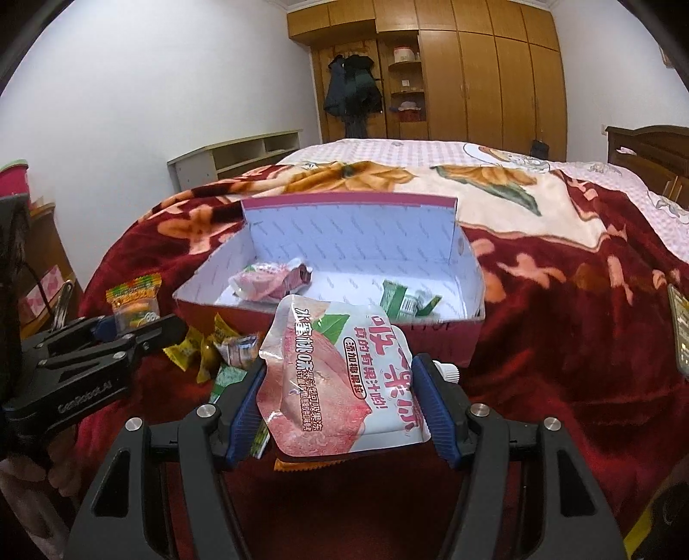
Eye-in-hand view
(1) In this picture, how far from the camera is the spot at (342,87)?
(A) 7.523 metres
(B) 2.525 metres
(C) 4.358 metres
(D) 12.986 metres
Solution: (B) 2.525 metres
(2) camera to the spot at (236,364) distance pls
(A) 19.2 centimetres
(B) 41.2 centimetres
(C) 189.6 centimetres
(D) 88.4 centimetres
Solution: (A) 19.2 centimetres
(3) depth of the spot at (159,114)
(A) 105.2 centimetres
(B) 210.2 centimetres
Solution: (A) 105.2 centimetres
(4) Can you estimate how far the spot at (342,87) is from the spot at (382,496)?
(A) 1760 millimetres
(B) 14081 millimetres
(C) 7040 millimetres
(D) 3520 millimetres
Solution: (D) 3520 millimetres
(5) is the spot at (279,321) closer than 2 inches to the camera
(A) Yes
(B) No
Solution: (B) No
